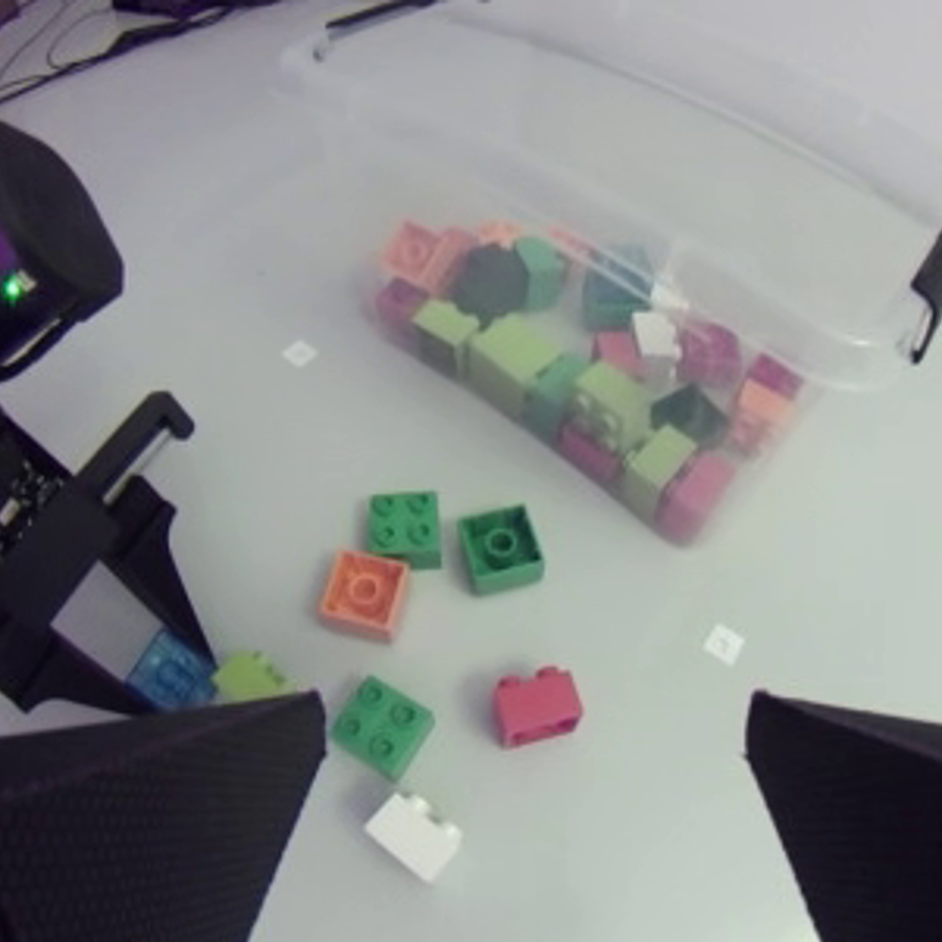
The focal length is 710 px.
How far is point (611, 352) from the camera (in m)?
0.269
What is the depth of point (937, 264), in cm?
19.5
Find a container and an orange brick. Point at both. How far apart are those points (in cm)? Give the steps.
Container: at (668, 233), depth ≈ 19.1 cm
Orange brick: at (361, 608), depth ≈ 29.9 cm
Offset across the image ≈ 16.6 cm
Depth offset = 29.9 - 19.1 = 10.8 cm
Straight-line distance = √(offset across the image² + depth offset²) = √(16.6² + 10.8²) = 19.8 cm
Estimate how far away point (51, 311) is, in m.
0.147
